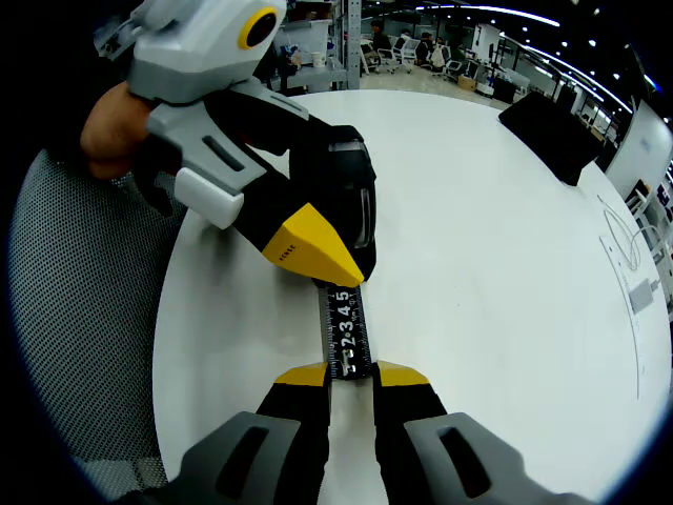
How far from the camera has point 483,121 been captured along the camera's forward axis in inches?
12.91

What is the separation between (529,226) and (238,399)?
0.306m

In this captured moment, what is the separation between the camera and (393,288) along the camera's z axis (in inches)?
5.95

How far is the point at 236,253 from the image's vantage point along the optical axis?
0.556ft

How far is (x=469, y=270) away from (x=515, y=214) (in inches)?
4.43

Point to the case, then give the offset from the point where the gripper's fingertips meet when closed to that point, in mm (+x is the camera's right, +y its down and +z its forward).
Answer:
(343, 205), offset (-5, -87, -21)

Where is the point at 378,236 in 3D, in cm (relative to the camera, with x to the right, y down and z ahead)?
(2.6, -1.7, 17.4)

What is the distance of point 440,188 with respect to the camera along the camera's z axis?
0.205 meters

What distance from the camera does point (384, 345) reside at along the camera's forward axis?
0.131 meters

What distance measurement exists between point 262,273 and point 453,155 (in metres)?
0.262

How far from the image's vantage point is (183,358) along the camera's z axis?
0.400 ft

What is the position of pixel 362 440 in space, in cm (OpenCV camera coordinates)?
(1.0, 10.7, 9.9)

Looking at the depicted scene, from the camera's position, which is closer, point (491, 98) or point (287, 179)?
point (287, 179)

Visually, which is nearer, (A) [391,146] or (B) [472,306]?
(B) [472,306]

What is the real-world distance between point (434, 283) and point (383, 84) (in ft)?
11.036

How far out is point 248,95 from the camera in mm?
105

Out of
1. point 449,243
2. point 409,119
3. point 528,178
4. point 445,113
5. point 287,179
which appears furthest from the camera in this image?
point 445,113

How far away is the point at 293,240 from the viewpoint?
92 millimetres
